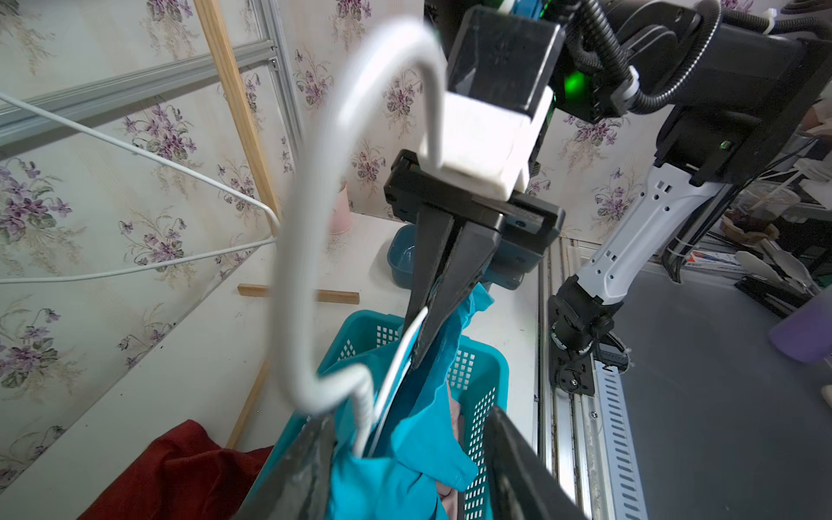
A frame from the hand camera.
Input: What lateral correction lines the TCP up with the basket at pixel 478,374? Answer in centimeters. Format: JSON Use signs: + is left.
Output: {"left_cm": -10.7}
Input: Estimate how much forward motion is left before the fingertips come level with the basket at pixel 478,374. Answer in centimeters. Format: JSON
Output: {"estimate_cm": 27.2}
